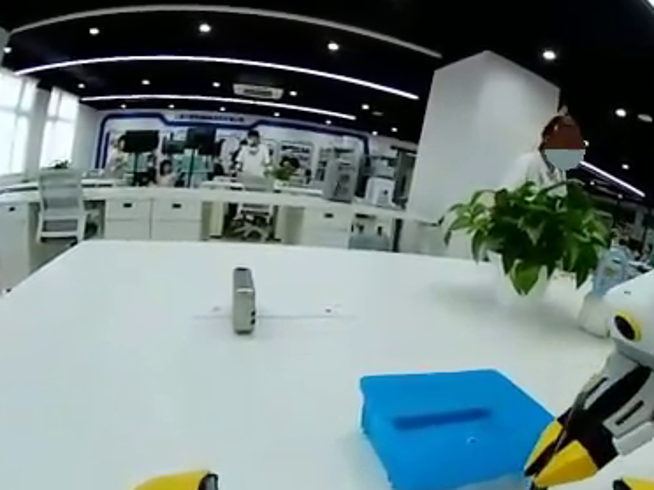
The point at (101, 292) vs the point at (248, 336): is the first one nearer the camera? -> No
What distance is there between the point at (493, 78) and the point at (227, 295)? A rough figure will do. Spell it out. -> Two hundred ninety-eight centimetres
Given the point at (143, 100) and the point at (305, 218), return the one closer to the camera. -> The point at (305, 218)
